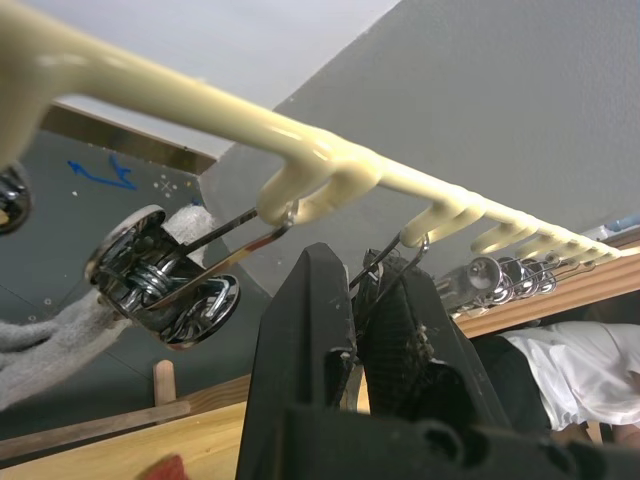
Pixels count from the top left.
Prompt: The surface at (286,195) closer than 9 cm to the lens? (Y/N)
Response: Y

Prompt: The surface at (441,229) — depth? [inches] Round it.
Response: 4 in or so.

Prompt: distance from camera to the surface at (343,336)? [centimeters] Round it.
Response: It's roughly 6 cm from the lens.

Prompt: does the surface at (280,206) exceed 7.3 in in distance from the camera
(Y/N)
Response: N

